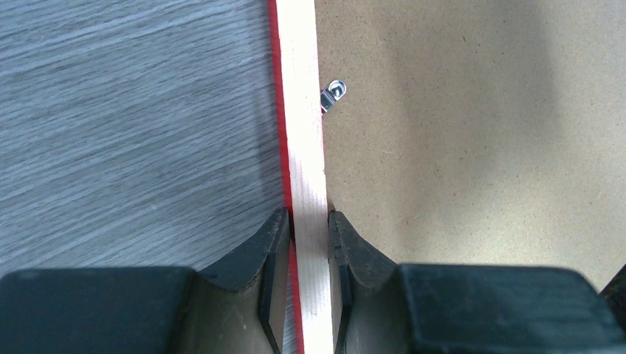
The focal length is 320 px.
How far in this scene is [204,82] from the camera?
0.439 feet

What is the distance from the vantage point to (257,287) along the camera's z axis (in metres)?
0.073

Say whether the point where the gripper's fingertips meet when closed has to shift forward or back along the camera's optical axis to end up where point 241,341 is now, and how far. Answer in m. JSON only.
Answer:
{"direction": "back", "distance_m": 0.089}

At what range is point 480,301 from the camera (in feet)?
0.105

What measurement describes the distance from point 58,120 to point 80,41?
0.031 meters

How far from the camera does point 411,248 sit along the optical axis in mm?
168

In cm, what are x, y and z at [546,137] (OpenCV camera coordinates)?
(13.4, -2.4, 18.1)

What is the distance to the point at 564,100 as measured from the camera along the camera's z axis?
18.1 centimetres

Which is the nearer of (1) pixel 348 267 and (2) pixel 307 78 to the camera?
(1) pixel 348 267

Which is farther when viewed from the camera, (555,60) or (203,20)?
(555,60)

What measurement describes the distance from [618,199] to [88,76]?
0.302 meters

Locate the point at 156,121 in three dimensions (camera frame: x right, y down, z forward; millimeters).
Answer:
(-65, -24, 131)

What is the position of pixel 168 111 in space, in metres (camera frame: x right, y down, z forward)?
(-0.060, -0.028, 0.132)

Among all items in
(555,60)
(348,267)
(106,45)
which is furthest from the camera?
(555,60)

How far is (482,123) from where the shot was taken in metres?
0.168

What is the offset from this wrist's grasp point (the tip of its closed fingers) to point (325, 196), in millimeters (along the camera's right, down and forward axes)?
(8, -10, -6)

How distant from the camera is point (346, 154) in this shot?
0.153m

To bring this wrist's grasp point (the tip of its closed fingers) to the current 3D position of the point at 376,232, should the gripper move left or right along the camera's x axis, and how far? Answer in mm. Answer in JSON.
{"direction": "right", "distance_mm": 35}

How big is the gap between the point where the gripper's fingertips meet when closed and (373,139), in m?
0.049

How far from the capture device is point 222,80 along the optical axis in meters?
0.136

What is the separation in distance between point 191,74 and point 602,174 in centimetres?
24.5

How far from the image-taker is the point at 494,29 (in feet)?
0.539

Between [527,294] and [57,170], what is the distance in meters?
0.153

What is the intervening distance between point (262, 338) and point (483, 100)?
156 mm

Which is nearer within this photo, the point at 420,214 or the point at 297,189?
the point at 297,189

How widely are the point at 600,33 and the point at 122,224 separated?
0.888ft

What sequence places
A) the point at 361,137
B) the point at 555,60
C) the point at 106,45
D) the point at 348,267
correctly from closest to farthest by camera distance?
the point at 348,267 < the point at 106,45 < the point at 361,137 < the point at 555,60
